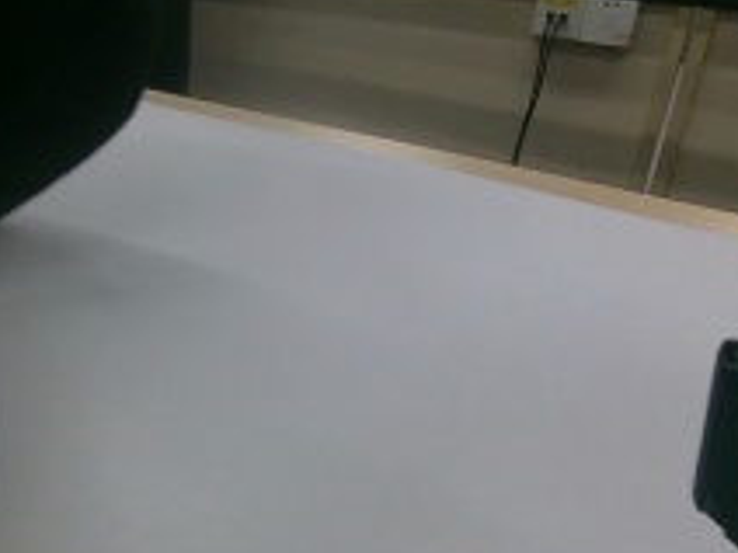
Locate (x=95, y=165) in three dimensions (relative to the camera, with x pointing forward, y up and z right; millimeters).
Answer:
(434, 66, -162)

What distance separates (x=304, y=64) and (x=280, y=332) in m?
1.482

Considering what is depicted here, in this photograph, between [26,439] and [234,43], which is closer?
[26,439]

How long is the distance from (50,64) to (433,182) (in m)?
0.251

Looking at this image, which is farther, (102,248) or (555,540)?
(102,248)

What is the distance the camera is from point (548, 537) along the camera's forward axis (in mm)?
208

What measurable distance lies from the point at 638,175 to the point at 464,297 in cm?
130.0

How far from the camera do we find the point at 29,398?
0.770 feet

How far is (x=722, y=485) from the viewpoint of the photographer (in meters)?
0.089

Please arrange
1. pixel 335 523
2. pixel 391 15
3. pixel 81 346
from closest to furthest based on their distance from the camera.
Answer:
pixel 335 523 < pixel 81 346 < pixel 391 15

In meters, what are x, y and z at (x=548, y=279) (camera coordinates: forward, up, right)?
(0.351, -0.002, 0.078)

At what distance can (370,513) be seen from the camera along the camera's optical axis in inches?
8.20

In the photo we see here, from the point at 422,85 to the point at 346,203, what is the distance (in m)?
1.242

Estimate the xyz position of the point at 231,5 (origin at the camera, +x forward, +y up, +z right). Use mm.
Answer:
(1696, 606, -312)

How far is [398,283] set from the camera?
1.092 ft

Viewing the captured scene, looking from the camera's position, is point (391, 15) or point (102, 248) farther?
point (391, 15)

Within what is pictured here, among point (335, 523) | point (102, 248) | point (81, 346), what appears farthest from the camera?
point (102, 248)

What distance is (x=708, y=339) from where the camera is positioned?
315mm

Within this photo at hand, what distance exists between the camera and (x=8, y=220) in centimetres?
35.4

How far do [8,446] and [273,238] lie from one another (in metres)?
0.178

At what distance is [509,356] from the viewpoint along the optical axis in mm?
289

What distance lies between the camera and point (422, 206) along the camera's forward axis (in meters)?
0.416

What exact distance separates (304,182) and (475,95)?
1194 millimetres
